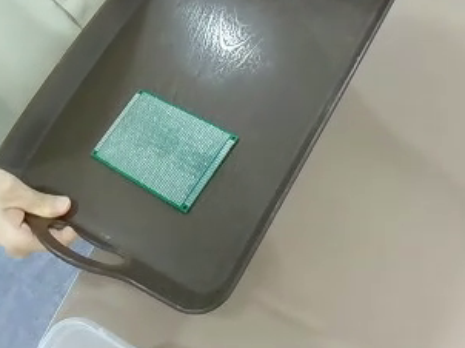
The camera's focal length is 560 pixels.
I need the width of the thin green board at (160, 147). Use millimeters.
Around 83 mm across.

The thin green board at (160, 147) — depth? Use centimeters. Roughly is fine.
About 52 cm from the camera.

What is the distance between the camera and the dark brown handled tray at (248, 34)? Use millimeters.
Somewhere near 547 mm.

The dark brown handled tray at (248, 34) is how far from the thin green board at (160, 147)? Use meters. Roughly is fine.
It's about 0.15 m.

